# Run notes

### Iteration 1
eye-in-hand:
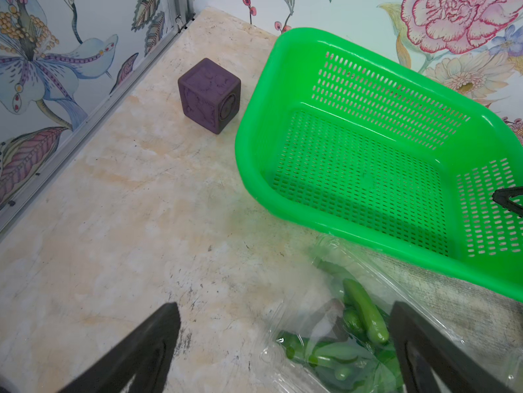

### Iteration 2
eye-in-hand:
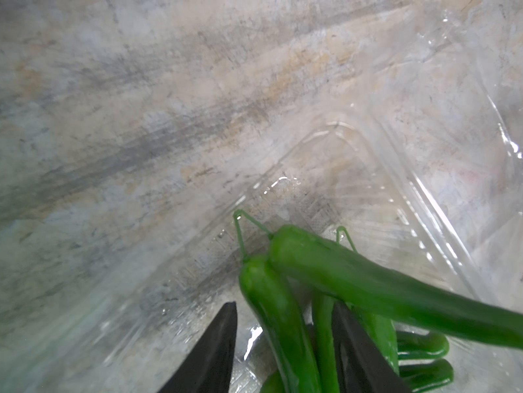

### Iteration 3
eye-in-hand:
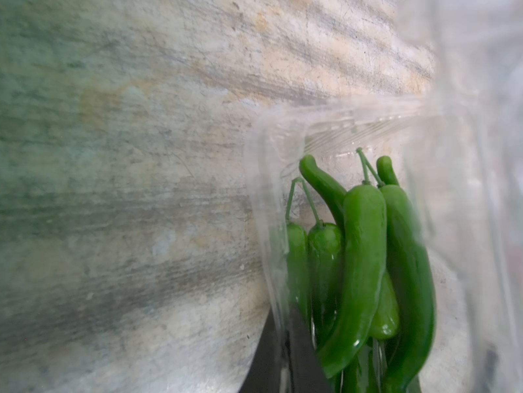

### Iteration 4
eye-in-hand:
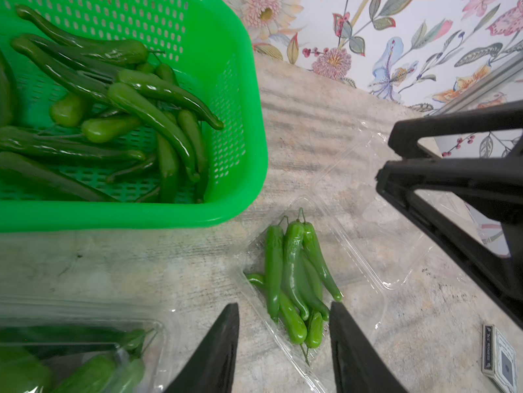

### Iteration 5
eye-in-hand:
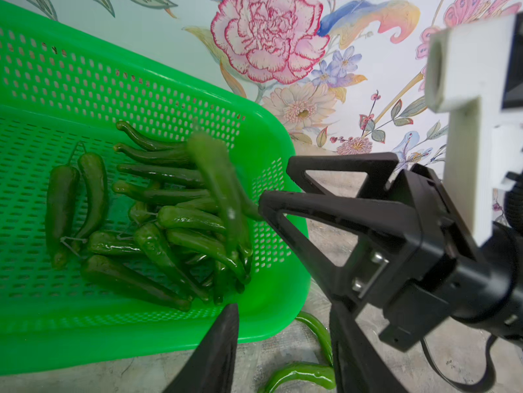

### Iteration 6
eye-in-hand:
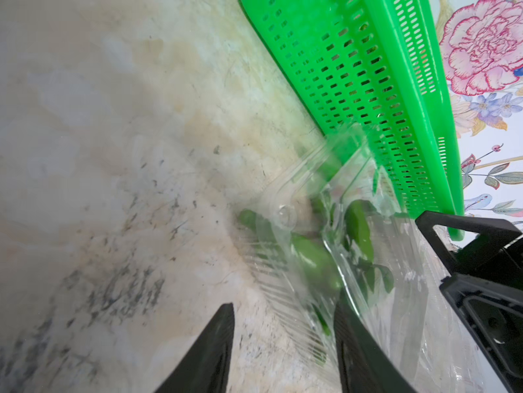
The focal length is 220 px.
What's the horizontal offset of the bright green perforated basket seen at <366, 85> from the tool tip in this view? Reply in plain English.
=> Seen from the wrist camera, the bright green perforated basket seen at <366, 85> is offset from the fingertips by 61 mm to the right.
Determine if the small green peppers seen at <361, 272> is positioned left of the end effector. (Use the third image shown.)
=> No
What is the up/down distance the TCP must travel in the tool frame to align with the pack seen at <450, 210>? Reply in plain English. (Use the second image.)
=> In the tool frame, the up-or-down offset from the tool line to the pack seen at <450, 210> is 7 mm up.
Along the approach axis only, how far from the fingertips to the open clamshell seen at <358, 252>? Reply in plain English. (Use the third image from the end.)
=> The approach depth from the fingertips to the open clamshell seen at <358, 252> is about 209 mm.
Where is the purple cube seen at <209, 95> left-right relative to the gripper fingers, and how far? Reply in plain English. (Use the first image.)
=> The lateral shift required before the jaws line up with the purple cube seen at <209, 95> is 92 mm to the left.
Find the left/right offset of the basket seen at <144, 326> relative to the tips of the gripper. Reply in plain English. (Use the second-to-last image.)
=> Measured left/right from the fingertips, the basket seen at <144, 326> sits 96 mm to the left.
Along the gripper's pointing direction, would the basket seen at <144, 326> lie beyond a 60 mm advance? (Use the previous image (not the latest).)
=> No
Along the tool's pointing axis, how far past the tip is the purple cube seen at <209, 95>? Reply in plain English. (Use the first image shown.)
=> Along the gripper's pointing direction, the purple cube seen at <209, 95> lies ahead of the fingertips by 225 mm.
